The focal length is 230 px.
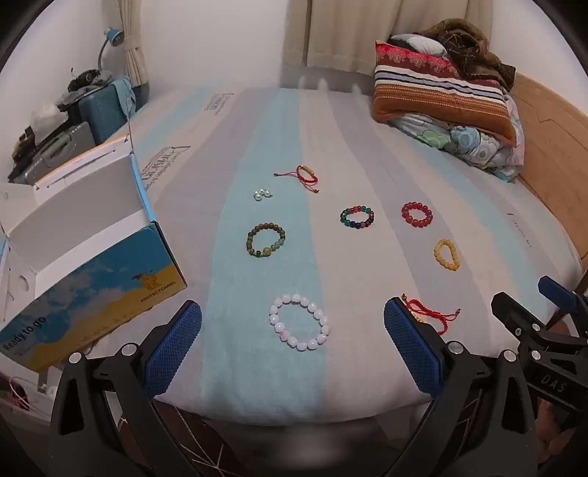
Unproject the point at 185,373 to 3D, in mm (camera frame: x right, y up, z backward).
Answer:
(-122, -151, -205)

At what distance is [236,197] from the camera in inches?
16.01

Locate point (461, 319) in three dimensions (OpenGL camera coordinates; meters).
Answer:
(0.259, -0.120, -0.260)

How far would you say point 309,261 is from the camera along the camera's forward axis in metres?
0.32

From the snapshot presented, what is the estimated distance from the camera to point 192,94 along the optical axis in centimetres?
93.1

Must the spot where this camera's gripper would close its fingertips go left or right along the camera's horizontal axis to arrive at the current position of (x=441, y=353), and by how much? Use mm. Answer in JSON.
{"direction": "right", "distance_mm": 53}

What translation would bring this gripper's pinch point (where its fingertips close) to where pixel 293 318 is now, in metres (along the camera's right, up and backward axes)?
(0.002, -0.058, -0.133)

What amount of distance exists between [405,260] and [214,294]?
0.29 metres

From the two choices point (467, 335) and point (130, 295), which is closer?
point (130, 295)

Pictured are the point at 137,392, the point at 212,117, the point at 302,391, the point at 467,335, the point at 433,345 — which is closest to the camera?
the point at 137,392

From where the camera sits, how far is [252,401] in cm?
19.9

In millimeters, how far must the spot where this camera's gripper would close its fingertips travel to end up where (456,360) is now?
95

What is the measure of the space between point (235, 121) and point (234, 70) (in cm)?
55.8

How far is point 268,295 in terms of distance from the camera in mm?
280

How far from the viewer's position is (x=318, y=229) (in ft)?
1.19

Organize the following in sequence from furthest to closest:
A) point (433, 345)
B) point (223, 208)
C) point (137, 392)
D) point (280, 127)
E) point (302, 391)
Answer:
point (280, 127)
point (223, 208)
point (302, 391)
point (433, 345)
point (137, 392)

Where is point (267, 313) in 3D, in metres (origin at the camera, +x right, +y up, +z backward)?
(-0.030, -0.087, -0.264)

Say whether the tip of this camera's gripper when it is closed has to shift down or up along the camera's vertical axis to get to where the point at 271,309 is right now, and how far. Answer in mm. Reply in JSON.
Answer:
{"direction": "down", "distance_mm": 48}

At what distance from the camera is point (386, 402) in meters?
0.21

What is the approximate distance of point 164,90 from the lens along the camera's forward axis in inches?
37.98

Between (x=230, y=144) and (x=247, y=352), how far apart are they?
0.55m

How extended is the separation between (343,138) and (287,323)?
2.036 feet

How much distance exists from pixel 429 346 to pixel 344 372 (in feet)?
0.63

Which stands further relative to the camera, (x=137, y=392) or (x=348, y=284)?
(x=348, y=284)

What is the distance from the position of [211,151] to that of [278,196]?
0.929ft

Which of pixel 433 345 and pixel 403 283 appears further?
pixel 403 283

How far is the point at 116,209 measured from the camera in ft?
1.09
